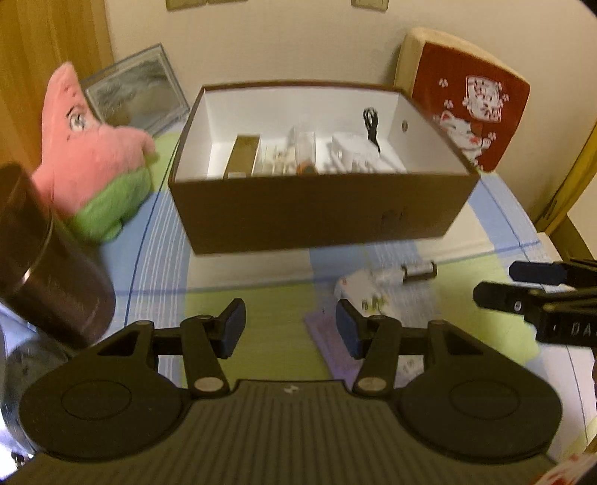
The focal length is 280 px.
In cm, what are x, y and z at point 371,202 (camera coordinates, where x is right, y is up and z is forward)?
(8.5, 3.6, 28.1)

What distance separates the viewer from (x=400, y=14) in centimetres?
43.7

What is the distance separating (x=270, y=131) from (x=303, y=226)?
243 millimetres

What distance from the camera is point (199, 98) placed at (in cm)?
36.0

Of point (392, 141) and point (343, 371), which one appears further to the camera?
point (392, 141)

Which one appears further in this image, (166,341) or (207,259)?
(207,259)

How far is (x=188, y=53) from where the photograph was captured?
46.8 cm

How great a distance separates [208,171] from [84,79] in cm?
29.0

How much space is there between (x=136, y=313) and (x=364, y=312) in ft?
0.816

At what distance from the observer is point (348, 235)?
0.326 meters

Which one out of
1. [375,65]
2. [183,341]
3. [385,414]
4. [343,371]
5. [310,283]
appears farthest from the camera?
[375,65]

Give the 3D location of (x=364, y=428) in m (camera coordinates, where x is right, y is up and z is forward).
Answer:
(0.015, -0.039, 0.045)

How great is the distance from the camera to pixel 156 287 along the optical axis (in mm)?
296

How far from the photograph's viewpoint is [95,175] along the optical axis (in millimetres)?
258

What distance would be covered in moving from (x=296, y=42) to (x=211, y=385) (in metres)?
0.625

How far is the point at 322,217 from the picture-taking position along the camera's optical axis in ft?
0.956

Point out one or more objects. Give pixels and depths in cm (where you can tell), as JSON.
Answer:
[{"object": "gold bar-shaped pack", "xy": [244, 155], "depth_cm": 35.3}, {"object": "small black-and-white cylinder", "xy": [418, 270], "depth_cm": 30.0}, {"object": "red cat-print cushion", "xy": [474, 100], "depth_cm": 36.8}, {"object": "white router", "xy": [353, 151], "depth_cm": 38.8}, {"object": "dark cylindrical canister", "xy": [40, 257]}, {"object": "white printed packet", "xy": [360, 293], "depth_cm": 27.5}]

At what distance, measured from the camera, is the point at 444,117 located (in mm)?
414
